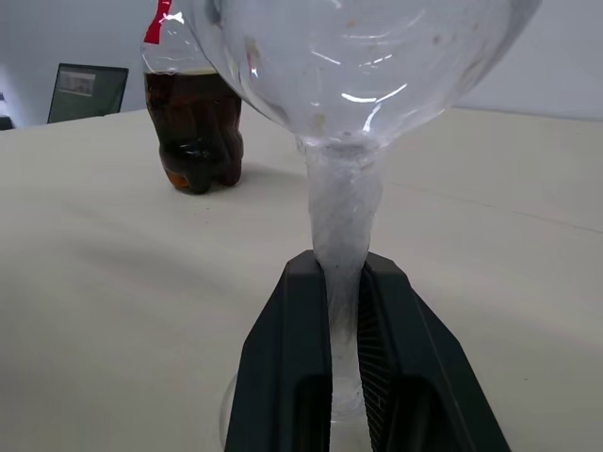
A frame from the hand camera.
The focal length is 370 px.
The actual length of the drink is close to 9.3 cm.
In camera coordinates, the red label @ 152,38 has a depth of 22.9 cm.
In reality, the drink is 5.8 cm wide.
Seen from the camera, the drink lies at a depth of 25.4 cm.
